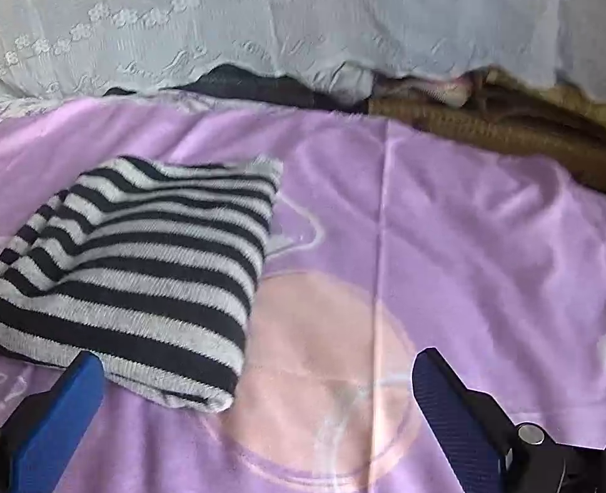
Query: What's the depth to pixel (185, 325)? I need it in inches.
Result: 8.4 in
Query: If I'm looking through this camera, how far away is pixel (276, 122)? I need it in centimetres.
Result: 46.1 cm
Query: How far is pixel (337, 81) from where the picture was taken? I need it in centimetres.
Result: 59.5 cm
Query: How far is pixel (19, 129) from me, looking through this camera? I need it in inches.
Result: 18.5 in
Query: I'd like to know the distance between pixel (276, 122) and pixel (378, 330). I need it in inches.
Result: 12.1 in
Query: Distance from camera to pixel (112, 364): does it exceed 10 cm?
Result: yes
